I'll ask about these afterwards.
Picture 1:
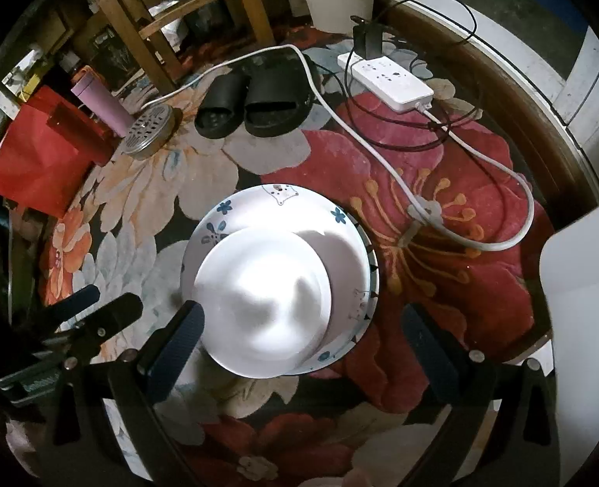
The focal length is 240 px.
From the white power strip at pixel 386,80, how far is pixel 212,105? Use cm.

29.2 centimeters.

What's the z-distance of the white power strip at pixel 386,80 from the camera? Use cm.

30.6 centimeters.

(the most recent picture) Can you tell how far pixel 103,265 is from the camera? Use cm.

34.0 centimeters.

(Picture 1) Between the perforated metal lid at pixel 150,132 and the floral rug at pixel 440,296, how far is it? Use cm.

54.4 centimeters.

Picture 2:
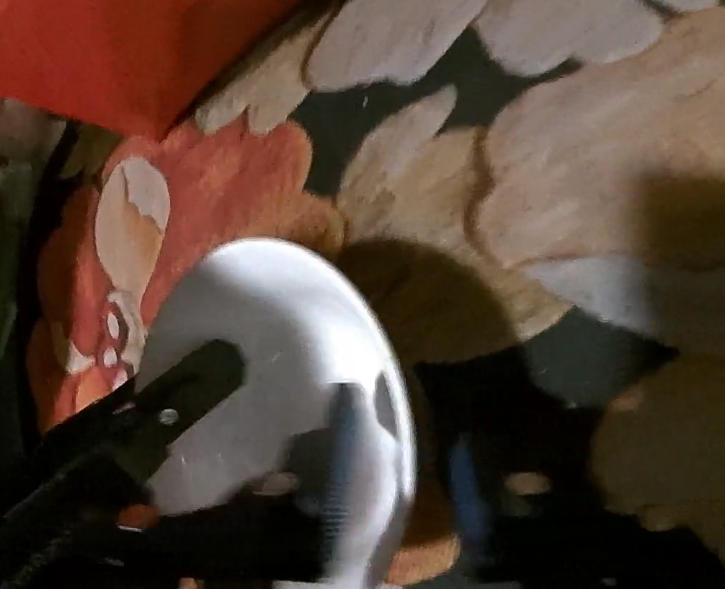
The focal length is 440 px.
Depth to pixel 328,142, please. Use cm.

17.2 centimeters.

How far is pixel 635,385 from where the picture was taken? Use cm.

10.4 centimeters.

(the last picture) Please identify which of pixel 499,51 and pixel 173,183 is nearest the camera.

Pixel 499,51.

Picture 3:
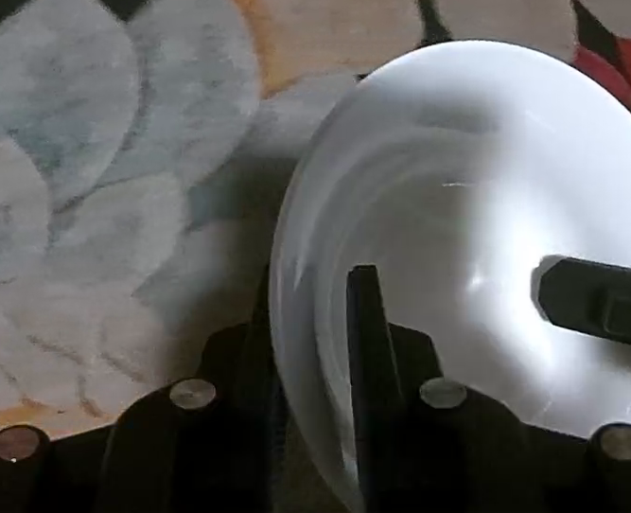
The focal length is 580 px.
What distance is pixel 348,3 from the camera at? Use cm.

27.7 centimeters.

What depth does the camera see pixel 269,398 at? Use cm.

8.6 centimeters.

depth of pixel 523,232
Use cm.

14.8 centimeters.

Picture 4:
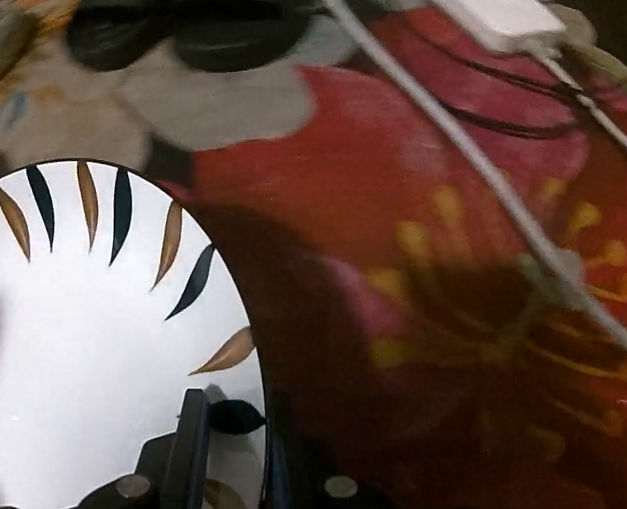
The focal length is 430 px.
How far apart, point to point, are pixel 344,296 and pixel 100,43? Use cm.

28.8 centimeters.

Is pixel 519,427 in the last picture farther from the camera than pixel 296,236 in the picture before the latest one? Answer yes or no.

Yes.

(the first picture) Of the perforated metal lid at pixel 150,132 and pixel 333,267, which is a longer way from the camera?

The perforated metal lid at pixel 150,132.

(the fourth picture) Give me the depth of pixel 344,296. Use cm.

21.1 centimeters.

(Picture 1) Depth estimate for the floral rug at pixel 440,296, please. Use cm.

22.9 centimeters.

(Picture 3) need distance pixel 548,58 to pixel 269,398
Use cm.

9.7 centimeters.

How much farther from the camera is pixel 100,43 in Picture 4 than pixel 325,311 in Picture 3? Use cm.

16.3 centimeters.

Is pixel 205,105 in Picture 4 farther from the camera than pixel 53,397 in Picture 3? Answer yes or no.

Yes.

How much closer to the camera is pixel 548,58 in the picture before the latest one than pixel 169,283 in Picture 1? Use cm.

17.8 centimeters.

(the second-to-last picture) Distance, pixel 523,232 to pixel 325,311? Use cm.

5.9 centimeters.

